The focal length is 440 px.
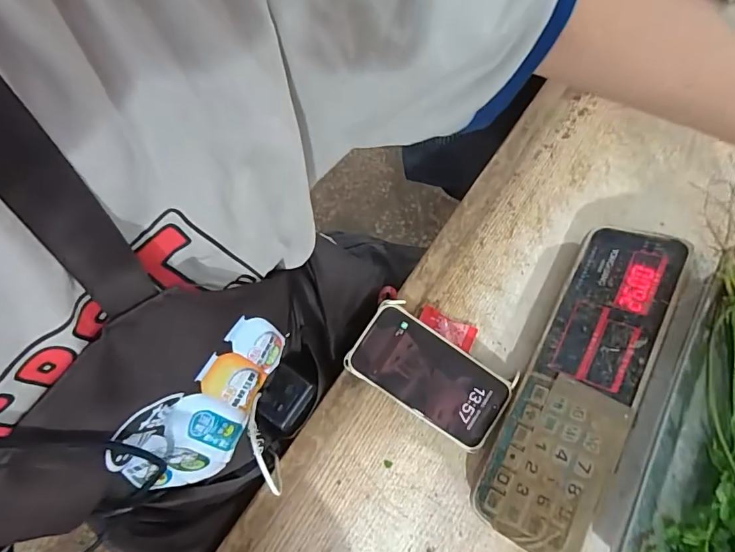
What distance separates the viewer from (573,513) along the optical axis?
37.2 cm

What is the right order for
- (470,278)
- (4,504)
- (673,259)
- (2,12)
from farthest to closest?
(470,278) → (673,259) → (4,504) → (2,12)

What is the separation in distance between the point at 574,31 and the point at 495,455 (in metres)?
0.36

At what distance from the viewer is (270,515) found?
0.44 m

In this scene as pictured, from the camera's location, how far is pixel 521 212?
535mm

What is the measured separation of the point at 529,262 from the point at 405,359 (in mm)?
195

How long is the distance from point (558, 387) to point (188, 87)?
402 mm

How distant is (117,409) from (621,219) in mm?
549

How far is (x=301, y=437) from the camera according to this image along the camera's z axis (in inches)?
17.85

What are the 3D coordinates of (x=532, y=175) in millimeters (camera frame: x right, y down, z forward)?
(208, -125, 545)

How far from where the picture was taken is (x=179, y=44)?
174mm

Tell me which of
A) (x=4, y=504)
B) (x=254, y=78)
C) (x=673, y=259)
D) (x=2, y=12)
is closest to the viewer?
(x=2, y=12)

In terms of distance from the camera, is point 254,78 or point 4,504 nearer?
point 254,78

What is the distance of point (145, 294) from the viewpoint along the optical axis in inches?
8.65

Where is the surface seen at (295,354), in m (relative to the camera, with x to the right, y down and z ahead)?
(-0.077, 0.085, 0.488)

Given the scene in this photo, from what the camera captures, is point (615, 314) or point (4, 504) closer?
point (4, 504)

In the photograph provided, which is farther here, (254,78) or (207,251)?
(207,251)

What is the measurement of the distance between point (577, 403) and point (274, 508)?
0.31 metres

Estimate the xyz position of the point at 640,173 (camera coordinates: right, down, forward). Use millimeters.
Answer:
(348, -131, 546)

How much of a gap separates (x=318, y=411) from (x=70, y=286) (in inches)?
11.93

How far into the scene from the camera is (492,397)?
456 mm

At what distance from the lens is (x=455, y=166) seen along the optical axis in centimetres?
73.3

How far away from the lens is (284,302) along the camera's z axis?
0.44 m
